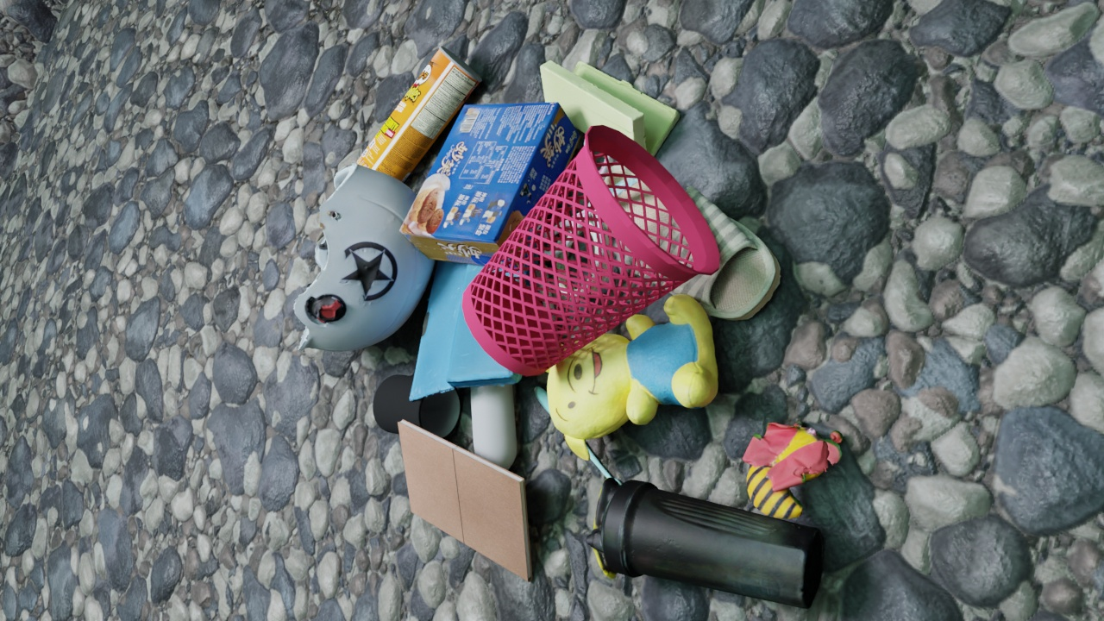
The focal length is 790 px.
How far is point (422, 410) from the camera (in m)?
1.003
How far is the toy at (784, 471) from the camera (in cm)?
73.9
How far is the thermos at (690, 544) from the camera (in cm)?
76.6
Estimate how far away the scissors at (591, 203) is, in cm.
93.6
